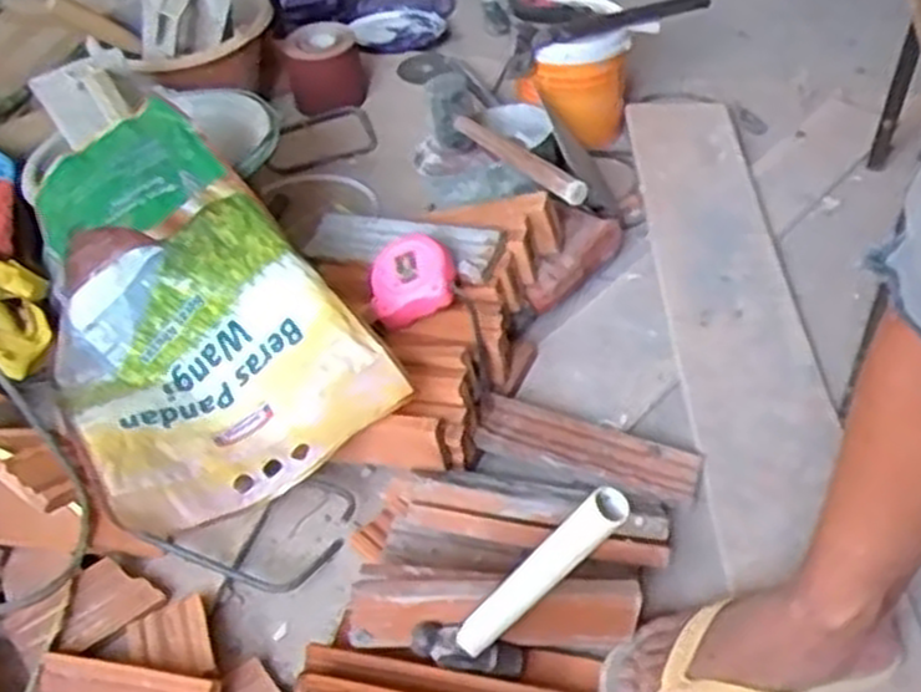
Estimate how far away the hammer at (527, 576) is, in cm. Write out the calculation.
Edges: (421, 656), (626, 497)
Physical span across the view ~ 18.3 cm
Span in pixels = sqrt((626 - 421)**2 + (656 - 497)**2) = 259 px
Focal length ~ 980 px
Depth = focal length * physical span / span in pixels = 980 * 18.3 / 259 = 69.2 cm
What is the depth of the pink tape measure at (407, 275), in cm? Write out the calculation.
Edges: (411, 234), (411, 323)
Physical span across the view ~ 9.2 cm
Span in pixels = 323 - 234 = 89 px
Depth = focal length * physical span / span in pixels = 980 * 9.2 / 89 = 101.3 cm
